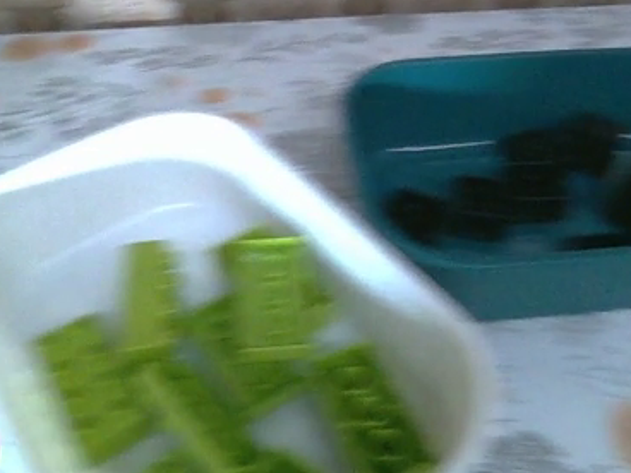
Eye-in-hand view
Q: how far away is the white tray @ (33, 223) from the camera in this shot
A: Somewhere near 34.5 cm.
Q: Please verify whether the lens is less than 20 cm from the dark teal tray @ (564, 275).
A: Nope
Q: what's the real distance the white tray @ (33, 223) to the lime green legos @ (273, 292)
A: Approximately 13.3 cm.
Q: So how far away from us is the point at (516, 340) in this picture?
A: I'd say 34.2 cm.
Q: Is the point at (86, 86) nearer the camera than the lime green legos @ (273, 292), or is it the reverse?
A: The lime green legos @ (273, 292) is in front.
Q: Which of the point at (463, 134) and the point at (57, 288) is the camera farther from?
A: The point at (463, 134) lies farther out.
